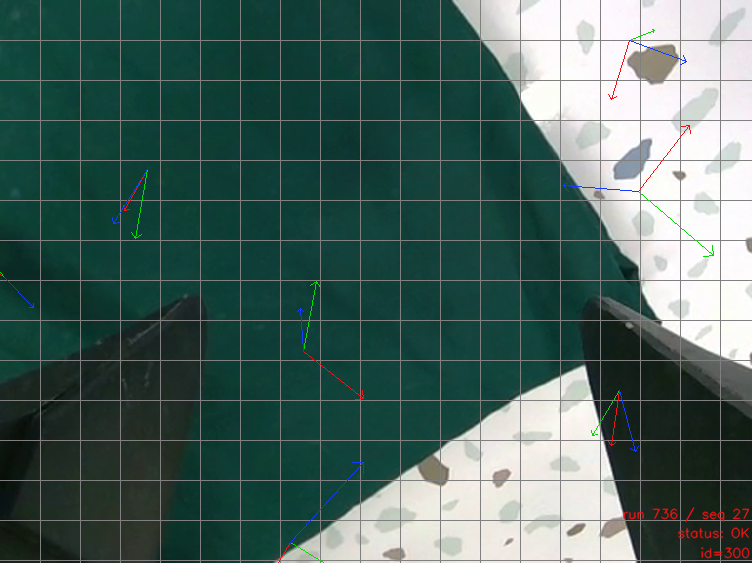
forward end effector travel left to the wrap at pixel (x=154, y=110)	9.8 cm.
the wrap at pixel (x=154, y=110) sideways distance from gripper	Left by 8.5 cm.
